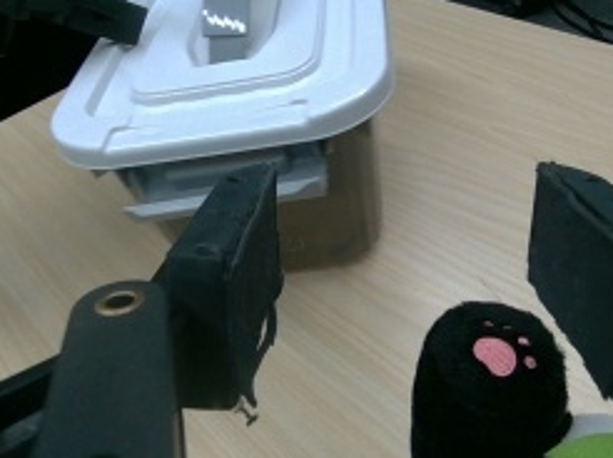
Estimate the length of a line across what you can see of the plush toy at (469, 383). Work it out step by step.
Actual size ≈ 4.6 cm
Opposite edges: (414, 383), (564, 383)
Apparent size = 564 - 414 = 150 px
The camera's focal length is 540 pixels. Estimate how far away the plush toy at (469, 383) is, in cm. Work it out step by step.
Depth = focal length × actual size / apparent size = 540 × 4.6 / 150 = 16.6 cm
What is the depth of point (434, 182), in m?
0.391
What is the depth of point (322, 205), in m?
0.316
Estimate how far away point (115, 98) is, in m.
0.282
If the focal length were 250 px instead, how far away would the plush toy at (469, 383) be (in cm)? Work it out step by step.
Depth = focal length × actual size / apparent size = 250 × 4.6 / 150 = 7.7 cm
